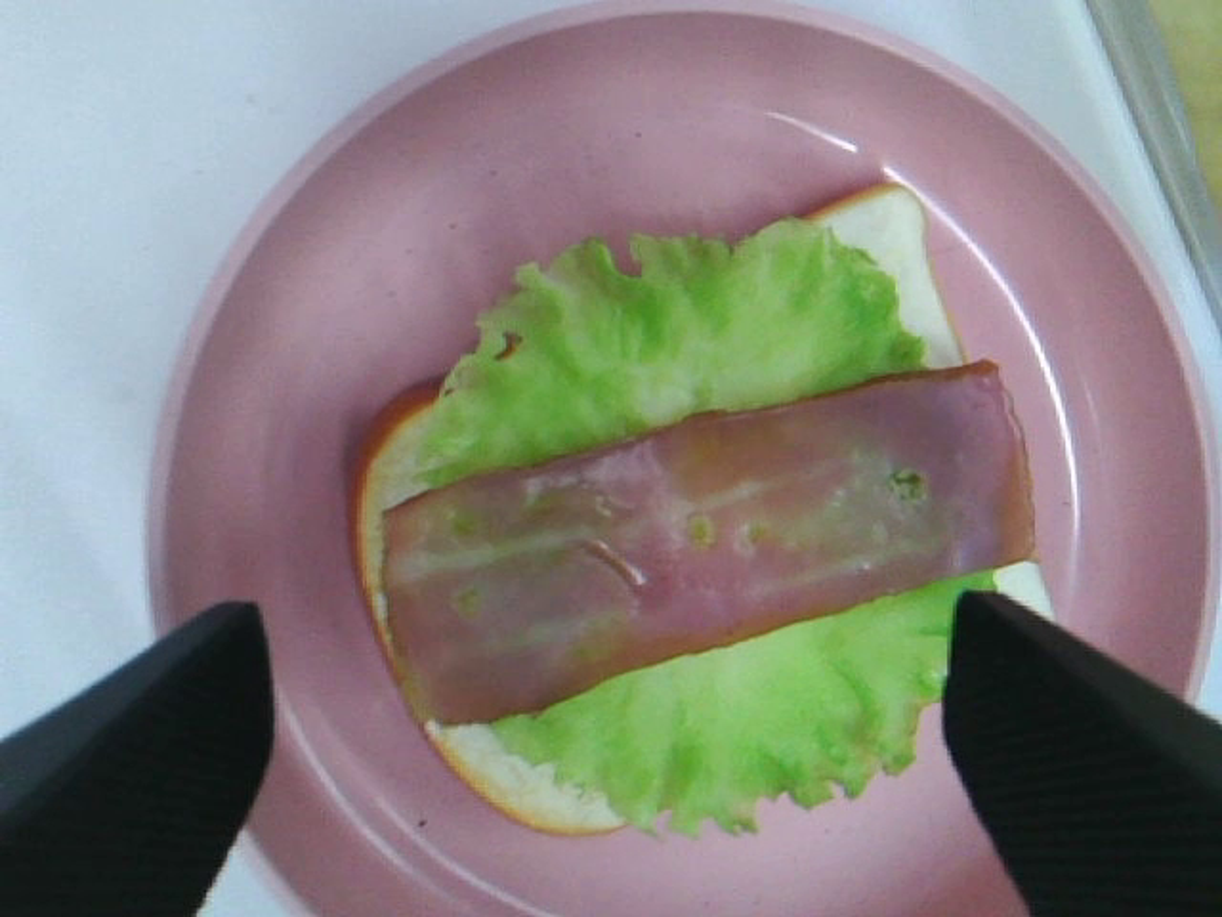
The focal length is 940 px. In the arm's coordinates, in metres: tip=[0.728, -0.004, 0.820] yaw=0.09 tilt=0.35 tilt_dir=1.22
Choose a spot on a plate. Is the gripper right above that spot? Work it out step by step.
Plate: pixel (604, 119)
Where the gripper would land: (559, 577)
Gap right in the picture: about 0.011 m
Gap up in the picture: about 0.087 m
Picture right, in the arm's axes = (cos(yaw), sin(yaw)) = (cos(0.09), sin(0.09)) = (0.996, 0.090)
Picture up, in the arm's axes = (-sin(yaw), cos(yaw)) = (-0.090, 0.996)
Move = gap right * picture right + gap up * picture up = 0.011 * (0.996, 0.090) + 0.087 * (-0.090, 0.996) = (0.003, 0.088) m
Target = tip + move = (0.728, -0.004) + (0.003, 0.088) = (0.731, 0.084) m
Distance to move = sqrt(0.003^2 + 0.088^2) = 0.088 m
Lined up (within 0.02 m)? 0.088 >= 0.02, so no
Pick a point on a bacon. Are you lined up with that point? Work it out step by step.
Bacon: pixel (707, 533)
Where the gripper would land: (559, 577)
Gap right in the picture: about 0.026 m
Gap up in the picture: about 0.009 m
Picture right, in the arm's axes = (cos(yaw), sin(yaw)) = (cos(0.09), sin(0.09)) = (0.996, 0.090)
Picture up, in the arm's axes = (-sin(yaw), cos(yaw)) = (-0.090, 0.996)
Move = gap right * picture right + gap up * picture up = 0.026 * (0.996, 0.090) + 0.009 * (-0.090, 0.996) = (0.025, 0.011) m
Target = tip + move = (0.728, -0.004) + (0.025, 0.011) = (0.753, 0.007) m
Distance to move = sqrt(0.025^2 + 0.011^2) = 0.027 m
Lined up (within 0.02 m)? 0.027 >= 0.02, so no
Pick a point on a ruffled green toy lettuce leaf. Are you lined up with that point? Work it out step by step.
Ruffled green toy lettuce leaf: pixel (596, 354)
Where the gripper would land: (559, 577)
Gap right in the picture: about 0.008 m
Gap up in the picture: about 0.040 m
Picture right, in the arm's axes = (cos(yaw), sin(yaw)) = (cos(0.09), sin(0.09)) = (0.996, 0.090)
Picture up, in the arm's axes = (-sin(yaw), cos(yaw)) = (-0.090, 0.996)
Move = gap right * picture right + gap up * picture up = 0.008 * (0.996, 0.090) + 0.040 * (-0.090, 0.996) = (0.004, 0.041) m
Target = tip + move = (0.728, -0.004) + (0.004, 0.041) = (0.732, 0.037) m
Distance to move = sqrt(0.004^2 + 0.041^2) = 0.041 m
Lined up (within 0.02 m)? 0.041 >= 0.02, so no
